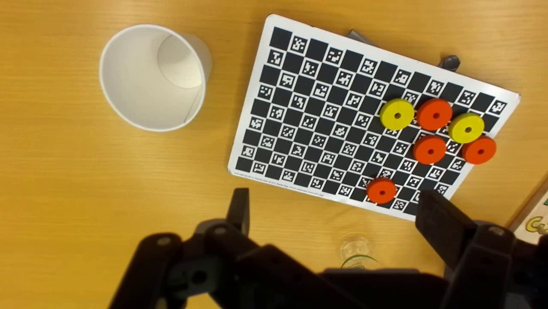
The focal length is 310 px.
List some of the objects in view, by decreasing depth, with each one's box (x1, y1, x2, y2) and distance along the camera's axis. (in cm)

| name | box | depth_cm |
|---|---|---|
| red round disc | [366, 178, 397, 204] | 40.7 |
| red round disc | [462, 136, 497, 164] | 37.9 |
| red round disc | [413, 135, 447, 164] | 37.6 |
| black white checkered board | [229, 15, 520, 220] | 37.5 |
| yellow round disc | [448, 113, 485, 143] | 36.8 |
| yellow round disc | [380, 99, 414, 130] | 36.4 |
| red round disc | [416, 98, 453, 130] | 36.1 |
| white paper cup | [99, 24, 212, 132] | 34.7 |

